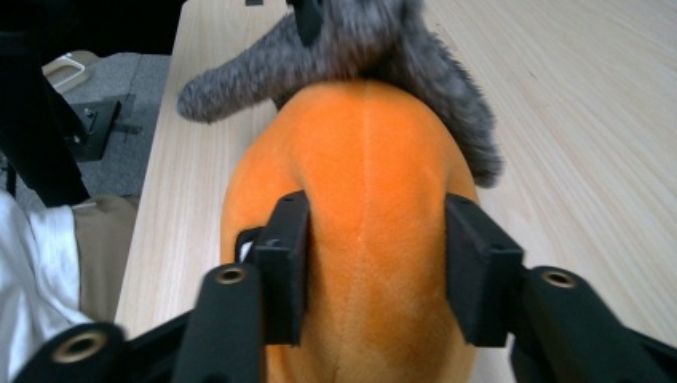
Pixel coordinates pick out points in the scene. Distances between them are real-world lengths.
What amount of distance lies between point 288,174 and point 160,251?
0.506 ft

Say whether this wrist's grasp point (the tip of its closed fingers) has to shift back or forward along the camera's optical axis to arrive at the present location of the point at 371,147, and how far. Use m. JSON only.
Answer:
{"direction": "back", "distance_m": 0.021}

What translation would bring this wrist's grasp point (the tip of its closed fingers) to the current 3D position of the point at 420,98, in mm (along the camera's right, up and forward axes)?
(18, 37, 1)

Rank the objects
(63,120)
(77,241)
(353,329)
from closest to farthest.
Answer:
1. (353,329)
2. (77,241)
3. (63,120)

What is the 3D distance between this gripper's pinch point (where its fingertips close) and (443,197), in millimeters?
27

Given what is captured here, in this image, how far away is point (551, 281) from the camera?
0.067 metres

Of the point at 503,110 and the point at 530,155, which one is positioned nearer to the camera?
the point at 530,155

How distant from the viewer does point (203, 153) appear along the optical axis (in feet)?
0.871

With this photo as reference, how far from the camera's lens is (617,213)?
0.234 metres

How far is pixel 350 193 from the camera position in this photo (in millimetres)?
87

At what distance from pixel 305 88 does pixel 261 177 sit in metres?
0.046

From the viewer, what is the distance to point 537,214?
9.15 inches

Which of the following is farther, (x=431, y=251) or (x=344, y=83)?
(x=344, y=83)

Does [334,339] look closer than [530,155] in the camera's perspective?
Yes

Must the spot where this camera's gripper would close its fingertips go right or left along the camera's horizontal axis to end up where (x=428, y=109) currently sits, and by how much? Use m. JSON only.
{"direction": "right", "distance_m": 0.021}

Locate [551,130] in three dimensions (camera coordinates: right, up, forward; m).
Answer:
(0.175, 0.050, 0.283)

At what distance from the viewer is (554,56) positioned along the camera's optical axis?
35.0cm

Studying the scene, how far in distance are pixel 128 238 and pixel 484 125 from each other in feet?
0.974

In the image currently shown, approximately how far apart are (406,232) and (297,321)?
33 millimetres

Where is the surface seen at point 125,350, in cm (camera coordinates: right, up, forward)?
(-3.5, -2.6, 5.7)

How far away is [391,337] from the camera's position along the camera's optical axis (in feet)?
0.274

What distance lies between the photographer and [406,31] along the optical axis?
11.5cm

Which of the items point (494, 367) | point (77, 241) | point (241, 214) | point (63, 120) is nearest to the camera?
point (241, 214)

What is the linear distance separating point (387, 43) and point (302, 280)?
0.263ft

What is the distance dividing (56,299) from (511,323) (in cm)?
31.8

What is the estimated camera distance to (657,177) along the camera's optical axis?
25.2 centimetres

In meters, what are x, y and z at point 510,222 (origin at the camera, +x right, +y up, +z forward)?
(0.114, -0.021, 0.229)
